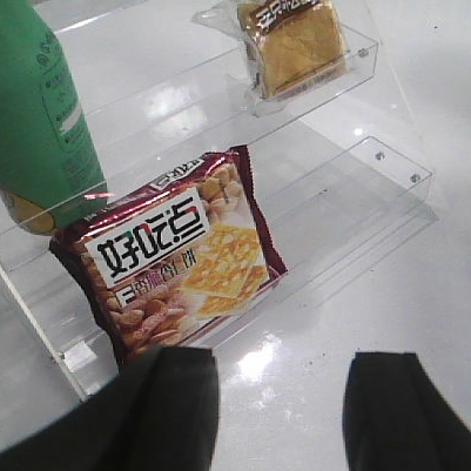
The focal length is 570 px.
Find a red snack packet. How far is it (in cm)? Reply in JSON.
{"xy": [176, 257], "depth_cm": 38.6}
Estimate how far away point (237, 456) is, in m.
0.384
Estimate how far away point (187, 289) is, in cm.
40.1
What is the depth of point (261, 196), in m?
0.553
